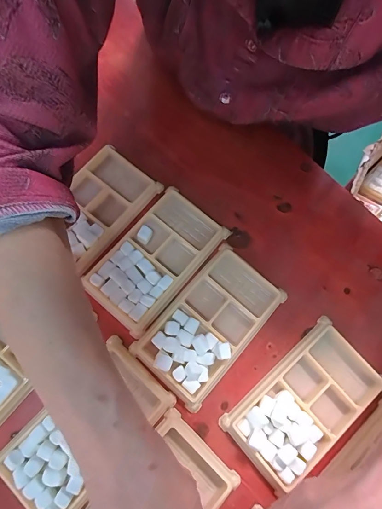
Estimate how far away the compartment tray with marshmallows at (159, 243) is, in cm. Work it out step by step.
Edges: (201, 211), (107, 311)
True size ≈ 13.4 cm
Size in pixels = √((201 − 107)² + (311 − 211)²) = 137 px
Focal length ≈ 310 px
Distance from the camera = focal length × true size ÷ size in pixels = 310 × 13.4 ÷ 137 = 30.3 cm
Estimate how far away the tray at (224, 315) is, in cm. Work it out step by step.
Edges: (253, 268), (161, 381)
True size ≈ 13.4 cm
Size in pixels = √((253 − 161)² + (381 − 268)²) = 146 px
Distance from the camera = focal length × true size ÷ size in pixels = 310 × 13.4 ÷ 146 = 28.5 cm
